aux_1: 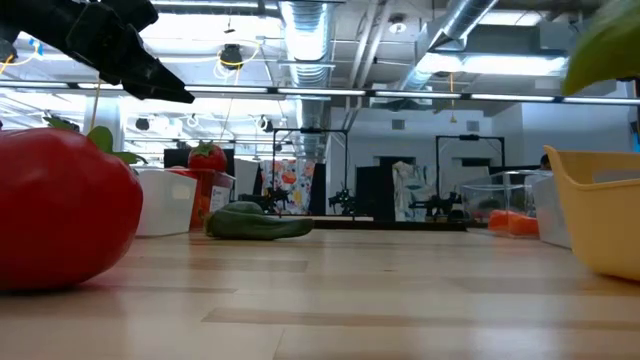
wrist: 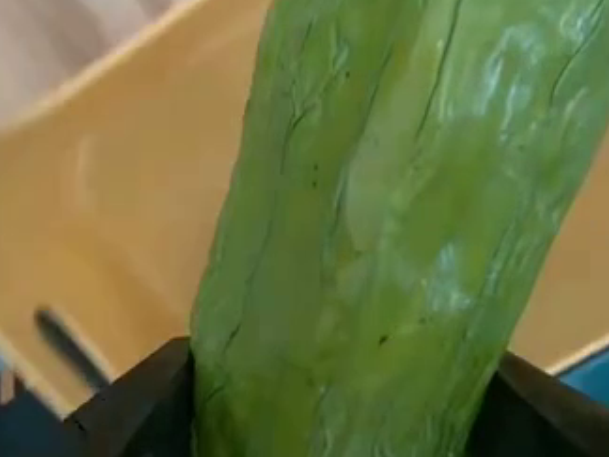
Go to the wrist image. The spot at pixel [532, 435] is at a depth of 0.078 m.
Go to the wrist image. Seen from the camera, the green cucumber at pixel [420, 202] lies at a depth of 0.073 m.
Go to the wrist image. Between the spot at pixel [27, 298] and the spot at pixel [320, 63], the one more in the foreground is the spot at pixel [320, 63].
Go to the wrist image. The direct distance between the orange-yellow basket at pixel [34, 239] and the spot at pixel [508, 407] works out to 0.159 m.
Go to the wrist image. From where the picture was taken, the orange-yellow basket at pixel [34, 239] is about 0.193 m away.
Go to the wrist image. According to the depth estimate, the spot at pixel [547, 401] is 0.080 m from the camera.
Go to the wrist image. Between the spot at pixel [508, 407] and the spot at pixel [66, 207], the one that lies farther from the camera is the spot at pixel [66, 207].
